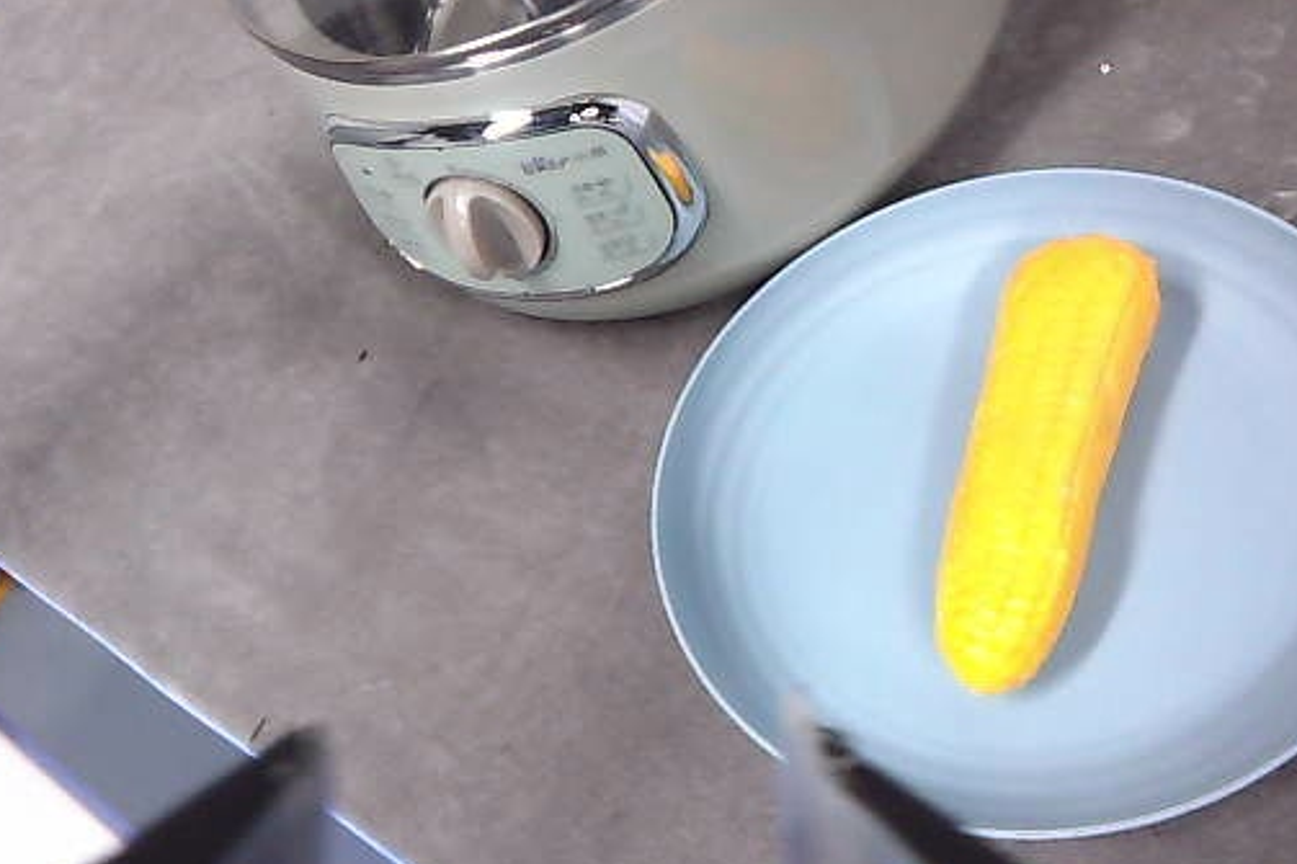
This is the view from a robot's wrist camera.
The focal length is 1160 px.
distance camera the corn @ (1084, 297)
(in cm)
~31.3 centimeters.
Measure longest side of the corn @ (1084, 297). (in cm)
~13.0 centimeters.
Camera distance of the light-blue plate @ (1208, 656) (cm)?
~29.5 centimeters.
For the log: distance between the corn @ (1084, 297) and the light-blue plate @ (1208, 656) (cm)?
~9.8 centimeters.
